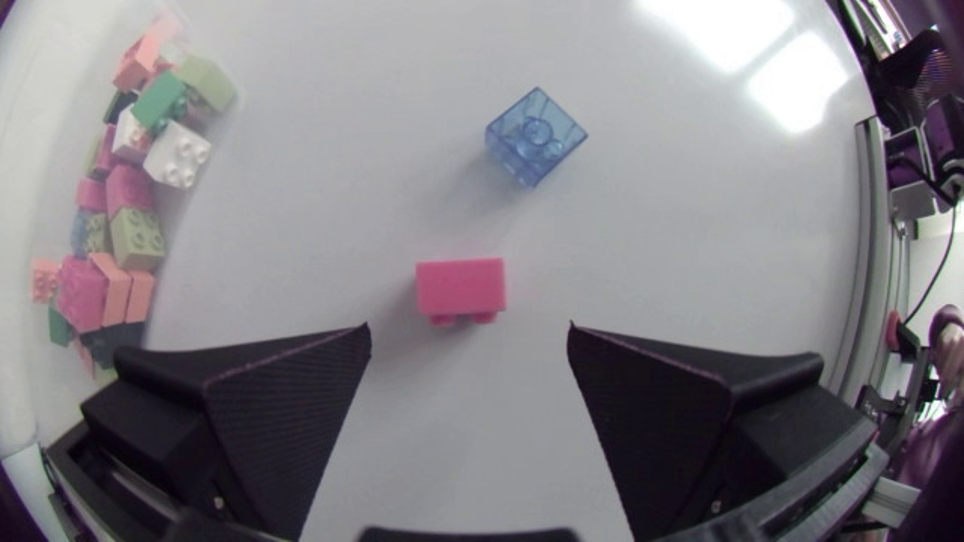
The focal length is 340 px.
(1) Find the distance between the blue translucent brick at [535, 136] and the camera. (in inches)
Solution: 5.3 in
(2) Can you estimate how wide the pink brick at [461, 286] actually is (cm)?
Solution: 2.0 cm
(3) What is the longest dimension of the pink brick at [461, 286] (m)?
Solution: 0.031 m
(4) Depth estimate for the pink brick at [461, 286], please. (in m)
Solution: 0.119 m
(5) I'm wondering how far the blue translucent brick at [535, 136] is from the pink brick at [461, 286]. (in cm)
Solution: 6.9 cm
